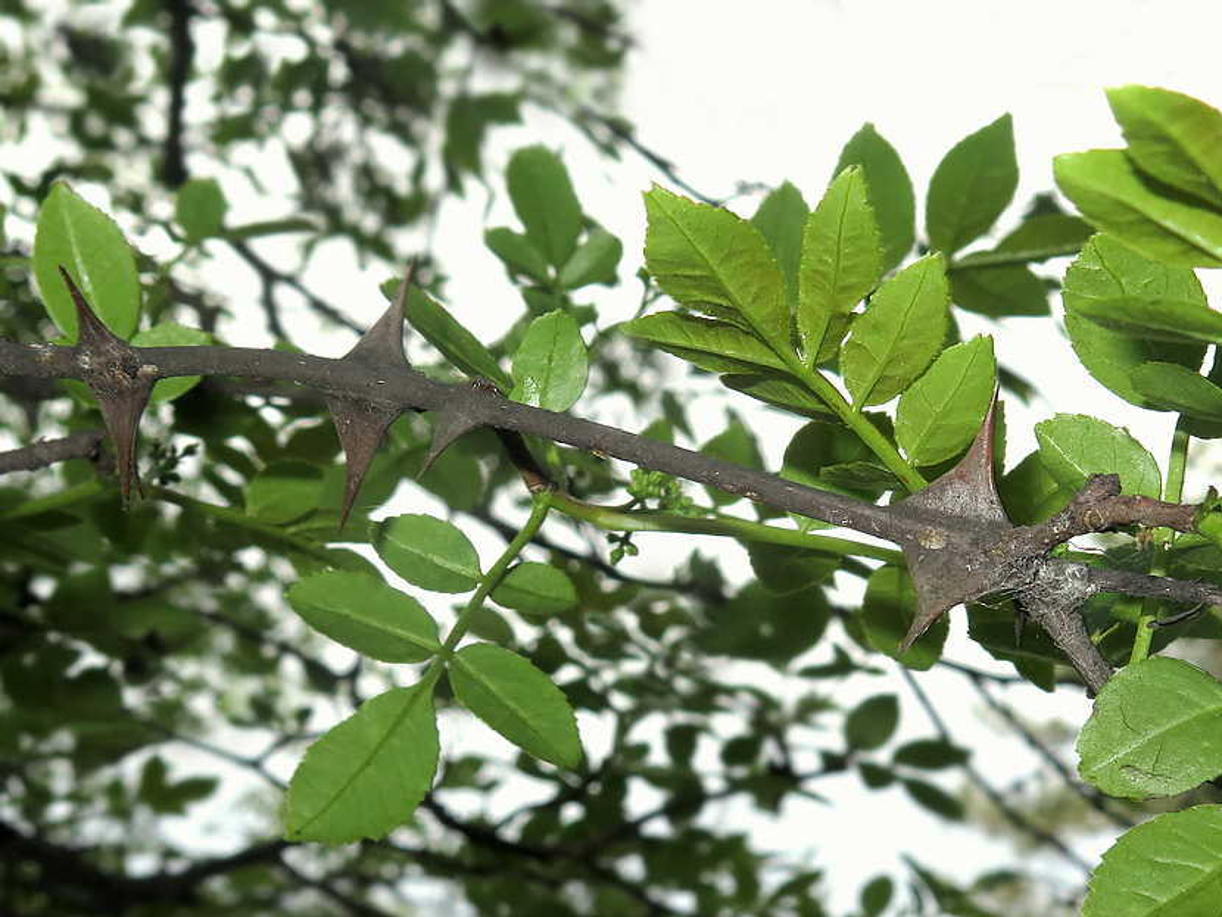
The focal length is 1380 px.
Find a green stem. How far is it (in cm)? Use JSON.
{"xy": [716, 530], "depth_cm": 19.5}
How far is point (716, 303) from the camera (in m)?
0.172
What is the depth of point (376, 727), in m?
0.181
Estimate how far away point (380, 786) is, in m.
0.176
